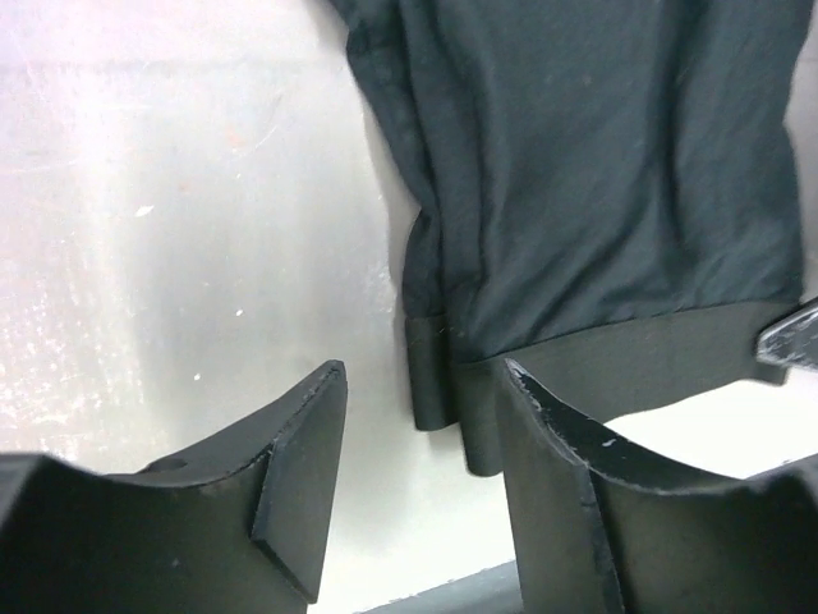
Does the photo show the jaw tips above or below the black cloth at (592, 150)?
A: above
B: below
B
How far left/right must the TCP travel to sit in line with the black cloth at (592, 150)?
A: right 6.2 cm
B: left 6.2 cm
A
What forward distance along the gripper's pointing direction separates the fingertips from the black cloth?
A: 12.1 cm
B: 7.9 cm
B
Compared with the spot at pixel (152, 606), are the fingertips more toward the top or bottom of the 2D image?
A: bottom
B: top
B
